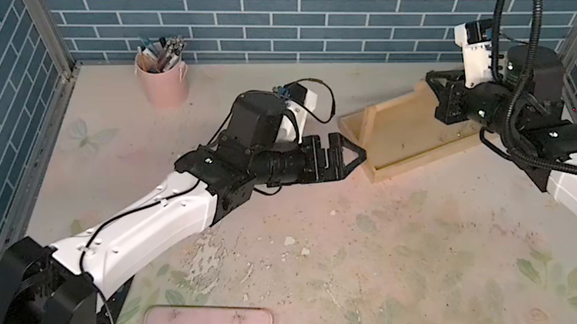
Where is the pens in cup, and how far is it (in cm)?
(152, 57), 110.2 cm
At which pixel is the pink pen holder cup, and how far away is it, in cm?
(167, 89), 111.3 cm
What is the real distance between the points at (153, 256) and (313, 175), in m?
0.254
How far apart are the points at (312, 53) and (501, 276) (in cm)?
63.5
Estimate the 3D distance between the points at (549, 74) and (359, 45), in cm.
65.2
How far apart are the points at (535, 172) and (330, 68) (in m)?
0.686
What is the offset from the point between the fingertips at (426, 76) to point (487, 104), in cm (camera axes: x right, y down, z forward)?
5.1, 4.7, -12.5
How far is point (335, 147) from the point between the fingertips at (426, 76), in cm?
22.0
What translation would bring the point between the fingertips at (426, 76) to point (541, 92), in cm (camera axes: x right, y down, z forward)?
8.5, 3.2, -20.7
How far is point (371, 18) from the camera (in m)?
1.169
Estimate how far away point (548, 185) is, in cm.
60.3
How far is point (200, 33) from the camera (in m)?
1.208
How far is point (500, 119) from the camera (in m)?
0.686
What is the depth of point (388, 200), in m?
1.006
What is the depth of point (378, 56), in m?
1.276
